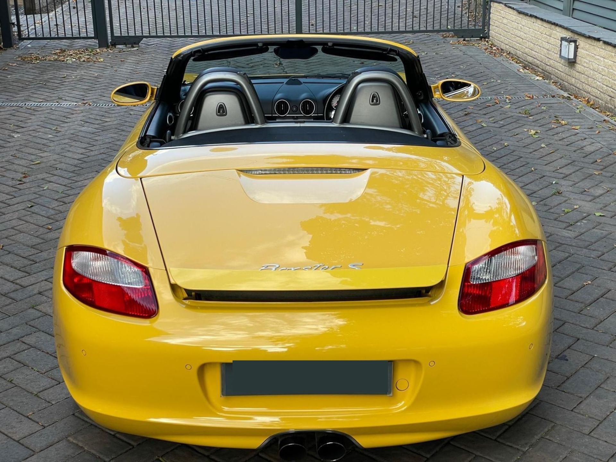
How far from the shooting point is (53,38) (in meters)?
13.3

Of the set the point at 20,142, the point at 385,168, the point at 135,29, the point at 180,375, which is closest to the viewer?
the point at 180,375

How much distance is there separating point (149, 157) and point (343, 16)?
479 inches

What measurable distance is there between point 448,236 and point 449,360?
16.3 inches

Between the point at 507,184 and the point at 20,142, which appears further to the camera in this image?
the point at 20,142

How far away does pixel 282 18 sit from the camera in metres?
15.8

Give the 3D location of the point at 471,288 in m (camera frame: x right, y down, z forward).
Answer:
(0.52, 0.19, 2.42)

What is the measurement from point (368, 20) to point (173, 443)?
14.2 m

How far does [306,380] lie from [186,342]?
0.39m

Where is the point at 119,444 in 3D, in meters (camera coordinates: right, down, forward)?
(-0.74, 0.83, 2.95)

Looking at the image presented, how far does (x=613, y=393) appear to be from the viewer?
3.30 meters

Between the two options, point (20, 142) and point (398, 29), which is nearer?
point (20, 142)

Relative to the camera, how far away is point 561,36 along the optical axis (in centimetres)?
1031

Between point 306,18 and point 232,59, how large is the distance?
40.7ft

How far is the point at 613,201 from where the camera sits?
231 inches

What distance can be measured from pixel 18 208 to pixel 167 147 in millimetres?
3079

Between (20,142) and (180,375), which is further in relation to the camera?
(20,142)

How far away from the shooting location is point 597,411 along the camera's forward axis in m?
3.16

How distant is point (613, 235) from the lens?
17.0 ft

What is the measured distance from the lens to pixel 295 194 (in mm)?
2633

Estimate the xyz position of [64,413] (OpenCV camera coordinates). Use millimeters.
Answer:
(-1028, 769, 3174)

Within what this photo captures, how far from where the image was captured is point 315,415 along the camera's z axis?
2352 mm

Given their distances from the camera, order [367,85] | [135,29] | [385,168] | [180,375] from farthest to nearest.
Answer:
1. [135,29]
2. [367,85]
3. [385,168]
4. [180,375]
